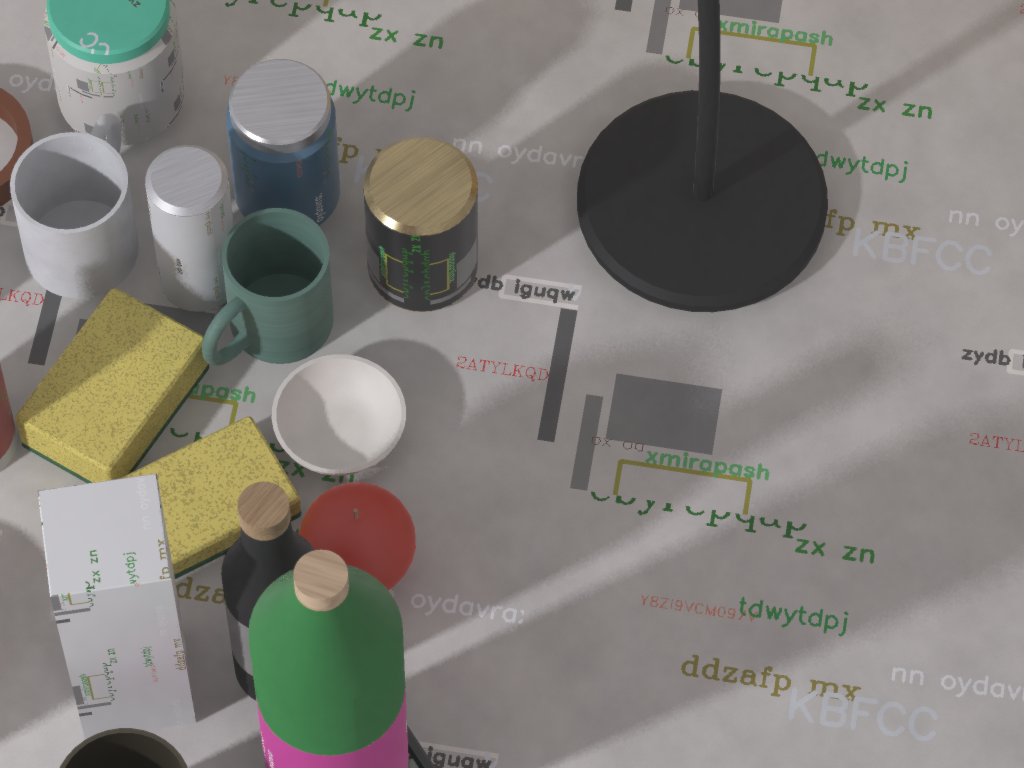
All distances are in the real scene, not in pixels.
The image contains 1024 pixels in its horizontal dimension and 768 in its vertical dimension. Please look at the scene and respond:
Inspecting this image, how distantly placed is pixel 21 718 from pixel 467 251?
0.419 metres

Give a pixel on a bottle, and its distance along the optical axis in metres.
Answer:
[329, 668], 2.055 metres

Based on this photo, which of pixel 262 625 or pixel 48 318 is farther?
pixel 48 318

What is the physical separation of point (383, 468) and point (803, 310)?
30.3 cm

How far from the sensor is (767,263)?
2.452 meters

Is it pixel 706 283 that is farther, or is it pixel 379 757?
pixel 706 283

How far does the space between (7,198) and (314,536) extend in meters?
0.356

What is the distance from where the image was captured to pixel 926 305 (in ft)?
8.066

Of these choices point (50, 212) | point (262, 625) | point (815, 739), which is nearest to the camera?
point (262, 625)

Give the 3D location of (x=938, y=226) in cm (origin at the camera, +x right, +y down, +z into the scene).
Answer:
(28.8, -10.7, 248.7)

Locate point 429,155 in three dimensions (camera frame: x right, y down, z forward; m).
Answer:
(-0.053, -0.148, 2.381)

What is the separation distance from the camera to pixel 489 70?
8.339 ft

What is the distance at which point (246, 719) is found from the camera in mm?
2315

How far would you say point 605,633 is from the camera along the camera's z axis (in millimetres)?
2345

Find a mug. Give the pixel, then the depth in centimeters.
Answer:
(273, 289), 245.5 centimeters

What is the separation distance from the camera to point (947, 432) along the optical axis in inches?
95.05

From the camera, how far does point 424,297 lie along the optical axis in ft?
7.974

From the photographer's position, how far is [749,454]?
2.405 metres

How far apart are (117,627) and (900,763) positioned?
50.4 cm
